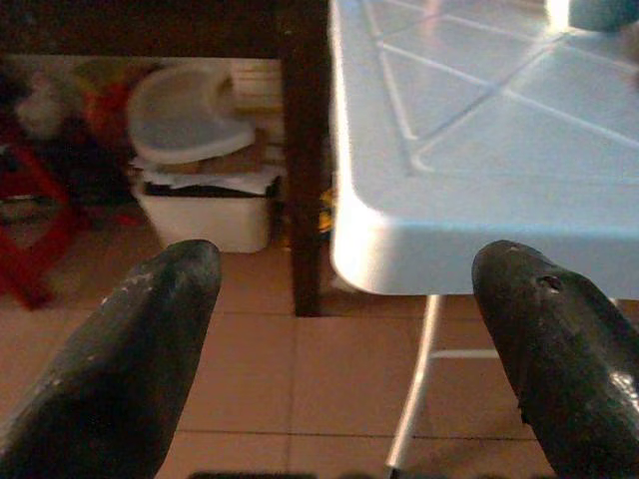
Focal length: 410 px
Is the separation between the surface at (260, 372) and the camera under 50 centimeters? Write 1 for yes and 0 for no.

0

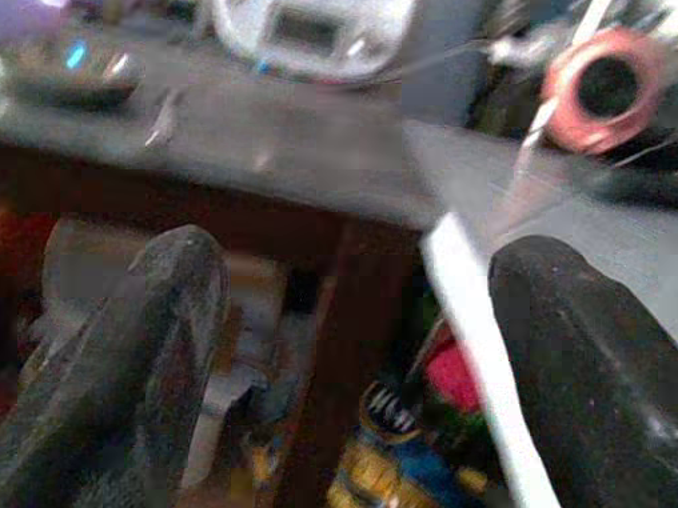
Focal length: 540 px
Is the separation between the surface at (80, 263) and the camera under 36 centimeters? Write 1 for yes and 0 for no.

0

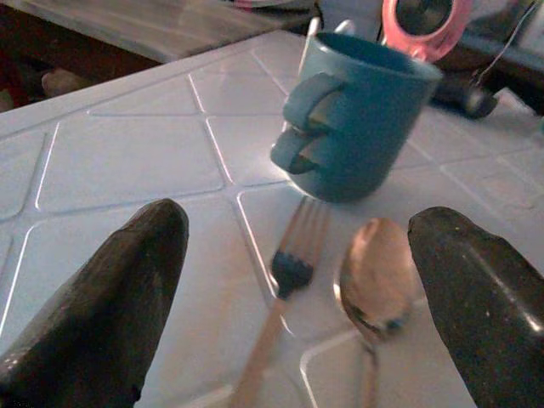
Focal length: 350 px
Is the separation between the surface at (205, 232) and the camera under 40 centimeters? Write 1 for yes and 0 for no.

1

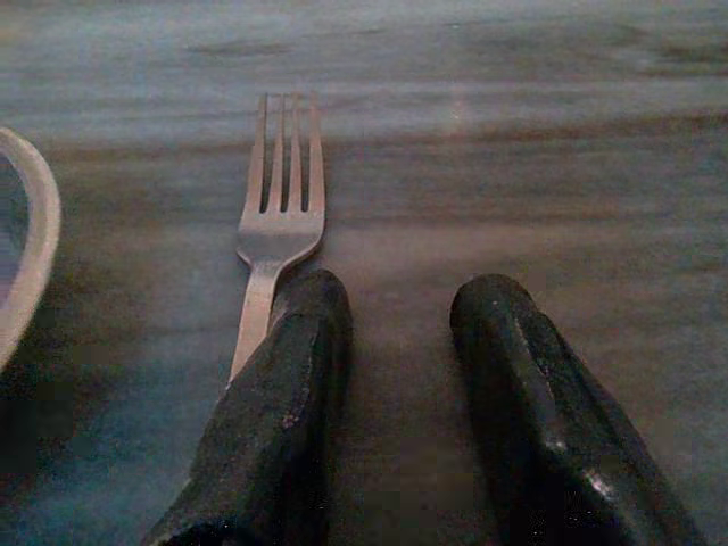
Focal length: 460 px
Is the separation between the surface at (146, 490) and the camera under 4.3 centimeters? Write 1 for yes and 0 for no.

0

